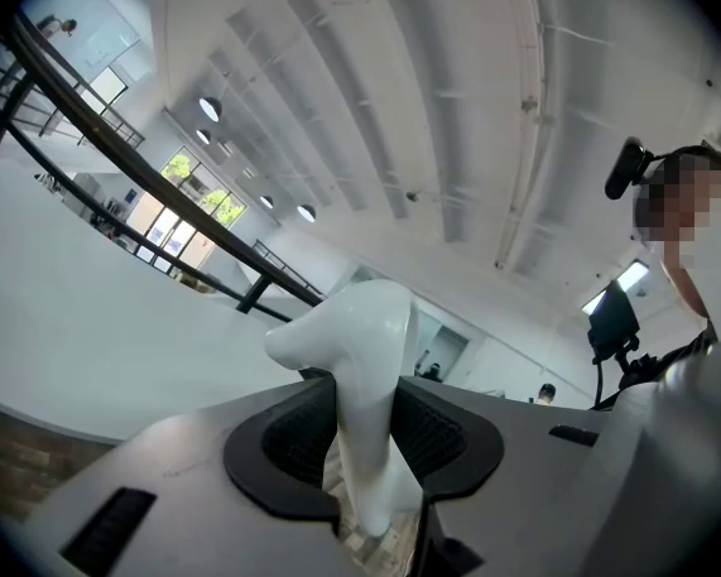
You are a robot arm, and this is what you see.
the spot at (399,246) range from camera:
5.75 meters
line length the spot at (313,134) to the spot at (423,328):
7.46 meters
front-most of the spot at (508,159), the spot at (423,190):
the spot at (508,159)
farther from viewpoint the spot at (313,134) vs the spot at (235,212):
the spot at (235,212)
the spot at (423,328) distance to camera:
6.95 meters
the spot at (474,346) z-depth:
5.58 meters
